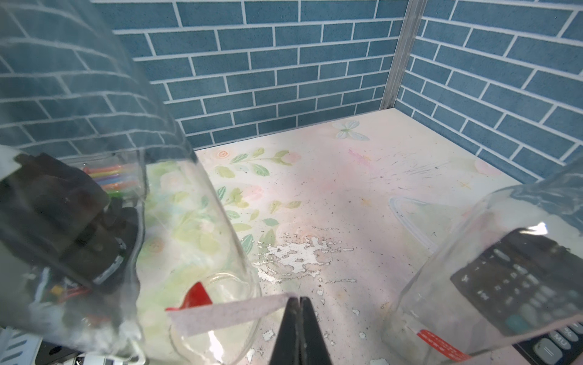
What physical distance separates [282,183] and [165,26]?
1.164ft

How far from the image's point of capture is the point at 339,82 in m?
0.62

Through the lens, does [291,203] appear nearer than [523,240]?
No

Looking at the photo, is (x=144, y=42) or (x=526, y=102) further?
(x=526, y=102)

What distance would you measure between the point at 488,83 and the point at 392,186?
0.34 meters

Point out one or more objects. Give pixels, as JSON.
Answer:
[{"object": "label", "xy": [226, 313]}]

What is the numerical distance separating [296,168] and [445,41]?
1.676ft

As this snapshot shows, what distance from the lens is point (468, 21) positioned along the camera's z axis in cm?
48.5

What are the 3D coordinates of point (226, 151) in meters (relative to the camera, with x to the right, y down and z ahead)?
(-0.164, -0.084, 0.491)

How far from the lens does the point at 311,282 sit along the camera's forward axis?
28.3 centimetres

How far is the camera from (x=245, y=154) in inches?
19.05

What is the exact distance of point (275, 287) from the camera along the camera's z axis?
0.28 meters

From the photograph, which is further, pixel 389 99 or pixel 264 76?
pixel 389 99

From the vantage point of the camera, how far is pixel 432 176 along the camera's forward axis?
44.9 cm

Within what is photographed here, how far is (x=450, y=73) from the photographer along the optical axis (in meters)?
0.55

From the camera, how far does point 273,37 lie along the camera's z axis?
475 millimetres

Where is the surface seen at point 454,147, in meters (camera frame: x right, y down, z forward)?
(0.413, -0.100, 0.530)

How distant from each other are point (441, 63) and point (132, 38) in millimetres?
728
